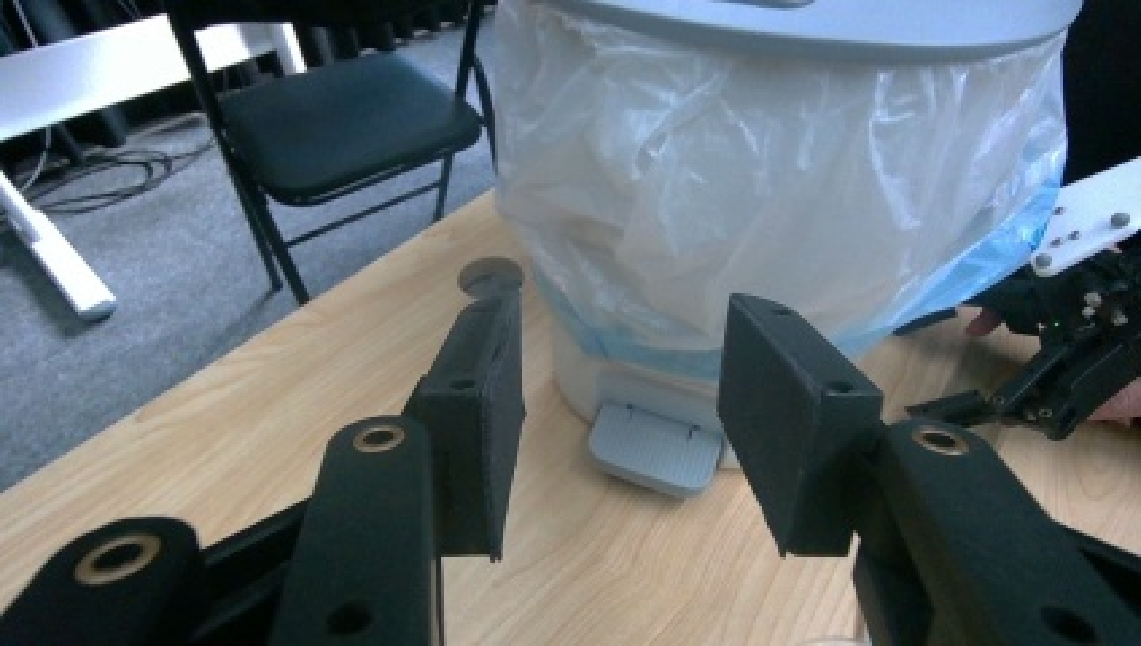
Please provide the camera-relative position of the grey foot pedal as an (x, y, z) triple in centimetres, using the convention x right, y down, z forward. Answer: (4.3, 6.7, 31.0)
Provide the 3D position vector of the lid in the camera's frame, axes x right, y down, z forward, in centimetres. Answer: (7.4, -7.6, 15.1)
